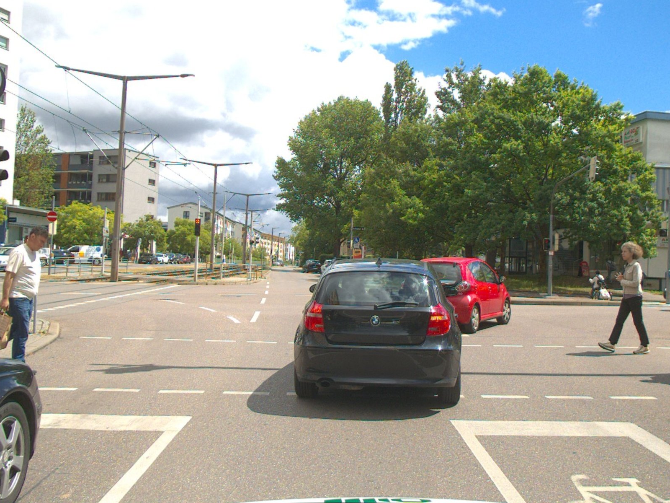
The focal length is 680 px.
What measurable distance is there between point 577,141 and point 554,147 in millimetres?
1928

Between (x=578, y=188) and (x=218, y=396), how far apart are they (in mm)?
31297

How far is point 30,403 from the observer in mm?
4157

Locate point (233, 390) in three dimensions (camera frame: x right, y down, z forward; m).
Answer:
(-1.11, 1.45, 7.40)

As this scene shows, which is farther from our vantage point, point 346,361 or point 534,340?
point 534,340

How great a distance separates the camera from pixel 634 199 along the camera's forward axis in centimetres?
3732

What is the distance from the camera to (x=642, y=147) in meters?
42.6

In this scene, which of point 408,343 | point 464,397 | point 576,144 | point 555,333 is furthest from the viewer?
point 576,144

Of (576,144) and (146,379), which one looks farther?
(576,144)

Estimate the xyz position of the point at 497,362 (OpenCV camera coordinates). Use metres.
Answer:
(2.29, 1.49, 9.50)

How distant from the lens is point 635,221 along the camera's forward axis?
35866 mm

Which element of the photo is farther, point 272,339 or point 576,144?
point 576,144

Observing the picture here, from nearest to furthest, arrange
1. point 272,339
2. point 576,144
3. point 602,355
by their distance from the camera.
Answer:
point 602,355 < point 272,339 < point 576,144

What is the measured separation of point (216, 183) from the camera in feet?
206

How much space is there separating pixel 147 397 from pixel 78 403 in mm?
653

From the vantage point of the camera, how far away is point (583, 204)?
34135 mm

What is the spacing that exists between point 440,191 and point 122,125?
67.3ft

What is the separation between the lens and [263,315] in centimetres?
1641

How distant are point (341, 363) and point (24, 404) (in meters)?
2.93

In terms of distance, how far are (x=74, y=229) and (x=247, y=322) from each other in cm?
6072

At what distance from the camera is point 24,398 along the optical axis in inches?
164

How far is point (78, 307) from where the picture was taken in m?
17.4

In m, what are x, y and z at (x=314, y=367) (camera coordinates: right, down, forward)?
(-0.20, 1.05, 6.42)
